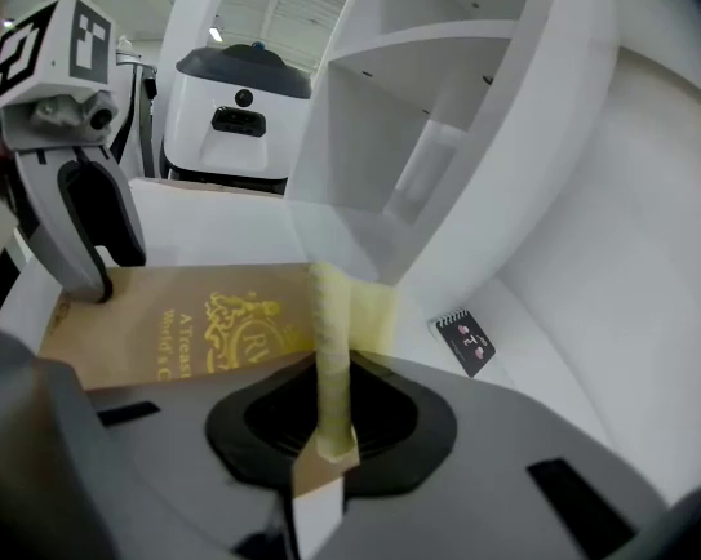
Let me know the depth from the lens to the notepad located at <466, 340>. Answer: approx. 0.244 metres
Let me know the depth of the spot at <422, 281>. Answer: approx. 0.137 metres
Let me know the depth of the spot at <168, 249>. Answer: approx. 0.169 metres
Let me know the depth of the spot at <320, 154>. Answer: approx. 0.278 metres
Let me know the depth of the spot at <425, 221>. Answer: approx. 0.100 metres
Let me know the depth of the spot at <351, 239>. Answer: approx. 0.305 metres
